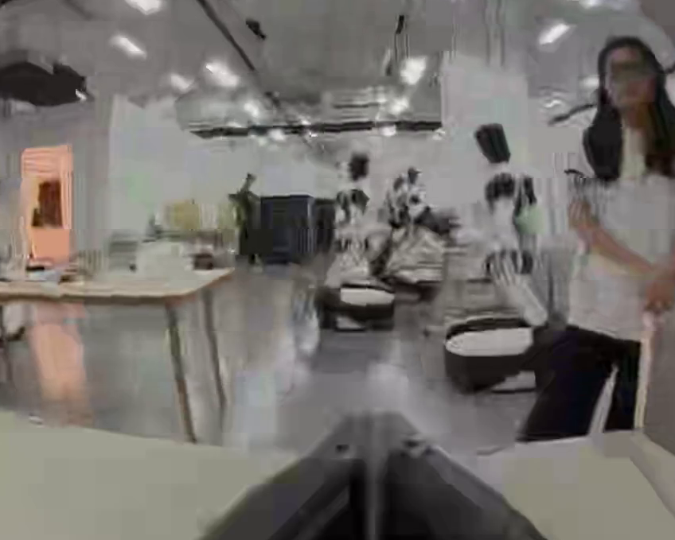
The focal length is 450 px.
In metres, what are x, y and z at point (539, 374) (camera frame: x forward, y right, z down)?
(2.314, 1.111, 0.601)

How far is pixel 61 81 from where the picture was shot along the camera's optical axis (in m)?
5.773

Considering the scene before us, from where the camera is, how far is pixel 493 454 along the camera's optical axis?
102.2 cm

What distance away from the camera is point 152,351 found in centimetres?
361.7

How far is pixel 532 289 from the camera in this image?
2466 mm

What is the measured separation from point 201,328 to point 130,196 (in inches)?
139.39

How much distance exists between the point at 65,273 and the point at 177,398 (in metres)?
0.991

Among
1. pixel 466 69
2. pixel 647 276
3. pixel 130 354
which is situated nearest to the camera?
pixel 647 276

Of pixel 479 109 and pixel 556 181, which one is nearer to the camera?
pixel 556 181

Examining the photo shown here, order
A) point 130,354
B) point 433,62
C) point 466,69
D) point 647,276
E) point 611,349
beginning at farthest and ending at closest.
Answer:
point 433,62 > point 466,69 > point 130,354 > point 611,349 > point 647,276

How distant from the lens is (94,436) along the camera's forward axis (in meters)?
1.142

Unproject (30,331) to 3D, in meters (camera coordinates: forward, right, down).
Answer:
(3.983, -3.167, 0.689)

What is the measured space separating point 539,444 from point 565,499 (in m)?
0.256

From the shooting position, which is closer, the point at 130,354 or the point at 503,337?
the point at 503,337

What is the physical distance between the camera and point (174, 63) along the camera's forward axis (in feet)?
23.730

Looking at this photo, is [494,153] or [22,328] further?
[22,328]

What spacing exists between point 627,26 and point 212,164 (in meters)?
7.853

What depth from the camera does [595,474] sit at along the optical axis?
0.839m

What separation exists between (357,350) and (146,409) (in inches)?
66.66

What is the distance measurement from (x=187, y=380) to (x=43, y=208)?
553.7 centimetres

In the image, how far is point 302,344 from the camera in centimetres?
372.8

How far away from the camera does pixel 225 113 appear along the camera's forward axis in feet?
25.382

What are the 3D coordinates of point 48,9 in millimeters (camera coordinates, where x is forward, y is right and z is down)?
(5585, -4834, -4064)
